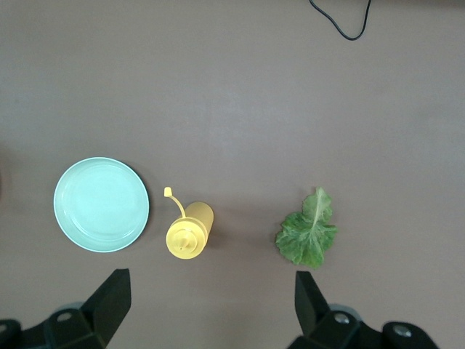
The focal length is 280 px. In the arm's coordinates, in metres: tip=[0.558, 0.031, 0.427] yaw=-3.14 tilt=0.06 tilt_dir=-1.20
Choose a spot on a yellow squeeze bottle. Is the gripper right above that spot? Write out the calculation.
Yellow squeeze bottle: pixel (187, 233)
Spot straight below the gripper: (231, 192)
Error right in the picture ≈ -0.064 m
Error up in the picture ≈ -0.042 m
Picture right, in the arm's axes = (cos(yaw), sin(yaw)) = (cos(-3.14), sin(-3.14)) = (-1.000, -0.002)
Picture up, in the arm's axes = (-sin(yaw), cos(yaw)) = (0.002, -1.000)
Move = error right × picture right + error up × picture up = -0.064 × (-1.000, -0.002) + (-0.042) × (0.002, -1.000) = (0.064, 0.042) m
Goal = tip + move = (0.558, 0.031) + (0.064, 0.042) = (0.622, 0.073) m
Distance to move = √(0.064² + 0.042²) = 0.077 m
Lined up (within 0.02 m)? 0.077 ≥ 0.02, so no
